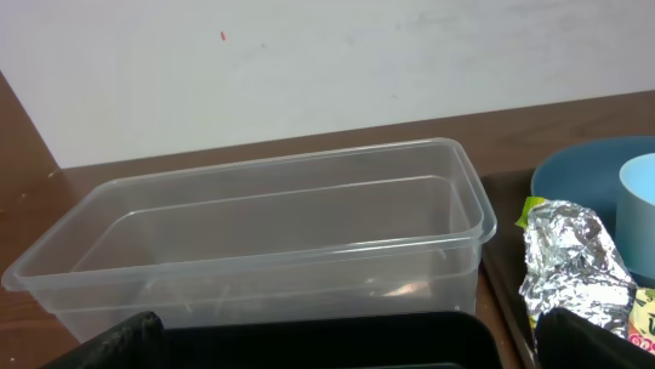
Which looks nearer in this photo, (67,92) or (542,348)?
(542,348)

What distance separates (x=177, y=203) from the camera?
371mm

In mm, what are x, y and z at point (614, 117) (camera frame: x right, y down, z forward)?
(382, -90, 498)

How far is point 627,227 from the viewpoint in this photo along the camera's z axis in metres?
0.24

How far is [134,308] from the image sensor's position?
0.28m

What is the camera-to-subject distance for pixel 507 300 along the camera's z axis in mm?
281

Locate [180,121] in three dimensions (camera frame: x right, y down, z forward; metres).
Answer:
(-0.229, -0.098, 0.633)

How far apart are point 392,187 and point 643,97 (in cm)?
45.5

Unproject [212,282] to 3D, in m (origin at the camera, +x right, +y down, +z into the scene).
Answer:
(-0.075, 0.064, 0.263)

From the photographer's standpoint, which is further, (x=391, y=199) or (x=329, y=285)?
(x=391, y=199)

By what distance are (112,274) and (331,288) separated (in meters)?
0.14

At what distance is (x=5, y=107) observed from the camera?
0.62 metres

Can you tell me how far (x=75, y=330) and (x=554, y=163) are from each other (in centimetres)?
42.4

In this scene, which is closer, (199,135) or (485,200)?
(485,200)

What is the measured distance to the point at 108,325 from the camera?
0.29 m

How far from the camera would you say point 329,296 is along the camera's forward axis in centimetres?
26.3

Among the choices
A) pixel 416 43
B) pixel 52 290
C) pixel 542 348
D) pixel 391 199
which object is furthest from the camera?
pixel 416 43

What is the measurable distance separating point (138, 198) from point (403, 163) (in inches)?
9.55

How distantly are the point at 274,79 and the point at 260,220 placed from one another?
0.28 metres

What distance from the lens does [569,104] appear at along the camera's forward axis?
0.55 meters

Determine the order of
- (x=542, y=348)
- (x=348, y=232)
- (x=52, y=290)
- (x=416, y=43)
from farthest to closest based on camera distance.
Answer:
(x=416, y=43), (x=348, y=232), (x=52, y=290), (x=542, y=348)

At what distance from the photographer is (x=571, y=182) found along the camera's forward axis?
35.9cm

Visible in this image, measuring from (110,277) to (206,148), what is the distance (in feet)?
1.36
